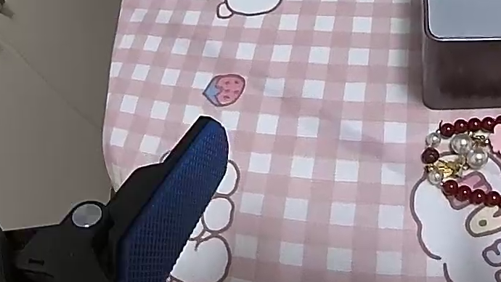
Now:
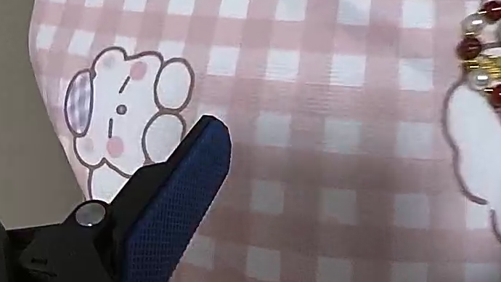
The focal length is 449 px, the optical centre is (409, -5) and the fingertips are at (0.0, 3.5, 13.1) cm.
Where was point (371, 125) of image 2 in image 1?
[362, 206]
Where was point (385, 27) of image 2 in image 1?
[372, 142]
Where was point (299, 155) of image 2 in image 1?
[313, 225]
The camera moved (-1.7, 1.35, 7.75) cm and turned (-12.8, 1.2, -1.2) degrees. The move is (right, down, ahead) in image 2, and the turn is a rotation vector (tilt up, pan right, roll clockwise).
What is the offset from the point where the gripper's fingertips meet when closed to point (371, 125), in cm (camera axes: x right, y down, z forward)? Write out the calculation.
In image 1: (362, 206)
Lens distortion: too large to triangulate
Depth by eye ≈ 14.8 cm
Right of the camera = (x - centre x) × depth / focal length = (371 - 409) × 14.8 / 449 = -1.3 cm
Down from the camera = (y - centre y) × depth / focal length = (125 - (-5)) × 14.8 / 449 = 4.3 cm
From the fingertips = (right, down, depth) - fingertips = (-1.3, 4.3, 14.8) - (0.0, 3.5, 13.1) = (-1.3, 0.8, 1.7) cm
Is that point where the fingertips would close? maybe
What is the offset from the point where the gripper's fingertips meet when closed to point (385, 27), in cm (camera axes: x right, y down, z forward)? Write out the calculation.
In image 1: (372, 142)
Lens distortion: small
Without the rotation = (372, 142) rotated by (12.8, -1.2, 1.2) degrees = (362, 36)
Parallax in x = 362 - 385 = -23 px
Pixels from centre = 362 - 409 = -47 px
Depth = (focal length × move right - pixels from centre × move ahead) / parallax = (449 × (-1.7) - (-47) × 7.75) / (-23) = (-763.3 - (-364.25)) / (-23) = -399.05 / (-23) = 17.4 cm
Right of the camera = (x - centre x) × depth / focal length = (385 - 409) × 17.4 / 449 = -0.9 cm
Down from the camera = (y - centre y) × depth / focal length = (27 - (-5)) × 17.4 / 449 = 1.2 cm
From the fingertips = (right, down, depth) - fingertips = (-0.9, 1.2, 17.4) - (0.0, 3.5, 13.1) = (-0.9, -2.3, 4.3) cm
Is that point where the fingertips would close? no
